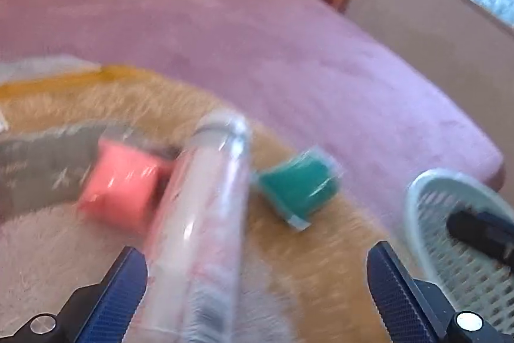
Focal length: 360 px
Which side of the frame, right or left, is free of the pink packet near (117, 183)? -> right
Suppose we store range-from-camera for the pink plastic bottle near (197, 251) and the green packet near (300, 183). Which gets the minimum of the two ranges, the pink plastic bottle near (197, 251) or the green packet near (300, 183)? -> the pink plastic bottle
In a horizontally flipped copy of this image, which side of the green packet near (300, 183) would the pink plastic bottle near (197, 251) be on, left or right? -> right
To touch the pink plastic bottle near (197, 251), would the camera have to travel farther than the green packet near (300, 183) is from it? -> no
To narrow the gap between the pink packet near (117, 183) and the pink plastic bottle near (197, 251) by nudging only the pink plastic bottle near (197, 251), which side of the pink plastic bottle near (197, 251) do you touch, left or right, in the camera's view? -> right
